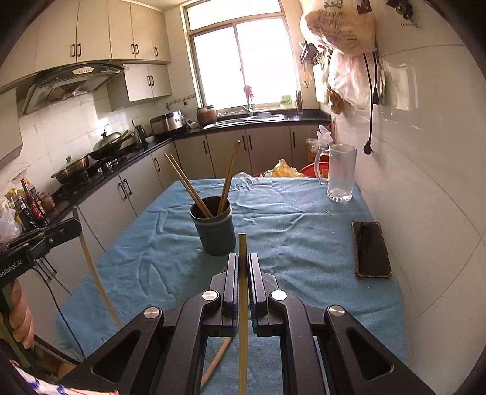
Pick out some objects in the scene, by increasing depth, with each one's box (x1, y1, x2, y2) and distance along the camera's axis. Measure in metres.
black smartphone: [351, 221, 392, 278]; 0.289 m
dark gray cup: [190, 196, 236, 256]; 0.354 m
clear glass mug: [314, 144, 357, 202]; 0.421 m
plastic bag: [328, 51, 375, 109]; 0.476 m
black power cord: [363, 52, 379, 155]; 0.564 m
plastic bag: [271, 159, 306, 178]; 0.928 m
plastic bag: [306, 125, 334, 155]; 1.110 m
metal cooking pot: [93, 126, 129, 151]; 1.111 m
metal cooking pot: [89, 130, 133, 160]; 1.164 m
silver rice cooker: [150, 111, 186, 136]; 1.549 m

